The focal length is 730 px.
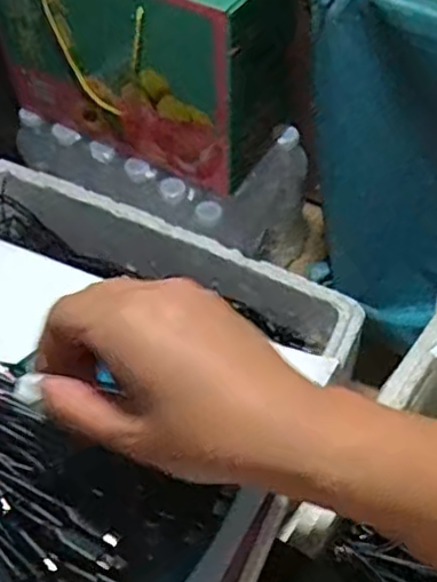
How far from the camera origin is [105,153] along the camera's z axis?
37.85 inches

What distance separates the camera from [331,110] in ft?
2.333

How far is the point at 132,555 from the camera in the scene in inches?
12.83

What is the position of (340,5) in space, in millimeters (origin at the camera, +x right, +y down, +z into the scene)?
(102, -234, 629)

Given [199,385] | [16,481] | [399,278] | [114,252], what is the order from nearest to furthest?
1. [199,385]
2. [16,481]
3. [399,278]
4. [114,252]

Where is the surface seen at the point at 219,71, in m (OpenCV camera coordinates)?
(0.002, -0.220, 0.772)

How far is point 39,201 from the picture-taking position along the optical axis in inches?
36.93

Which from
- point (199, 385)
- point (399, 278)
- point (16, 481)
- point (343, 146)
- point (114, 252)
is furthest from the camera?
point (114, 252)

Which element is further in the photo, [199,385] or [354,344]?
[354,344]

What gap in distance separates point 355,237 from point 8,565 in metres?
0.566

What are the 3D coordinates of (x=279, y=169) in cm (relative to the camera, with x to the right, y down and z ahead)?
(8.2, -15.9, 98.9)

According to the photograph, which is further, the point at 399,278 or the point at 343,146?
the point at 399,278

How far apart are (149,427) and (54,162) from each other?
0.803 m

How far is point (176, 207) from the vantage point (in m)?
0.940

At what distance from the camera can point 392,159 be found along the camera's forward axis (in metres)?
0.721

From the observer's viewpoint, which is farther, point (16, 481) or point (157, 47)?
point (157, 47)

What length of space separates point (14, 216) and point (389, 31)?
1.745ft

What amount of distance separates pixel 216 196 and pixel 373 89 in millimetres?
293

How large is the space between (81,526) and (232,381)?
0.370 feet

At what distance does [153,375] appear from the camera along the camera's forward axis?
272 mm

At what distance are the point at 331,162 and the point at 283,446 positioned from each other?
52.8 centimetres

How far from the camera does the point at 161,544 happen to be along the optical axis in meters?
0.332

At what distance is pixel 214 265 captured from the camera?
0.856 m
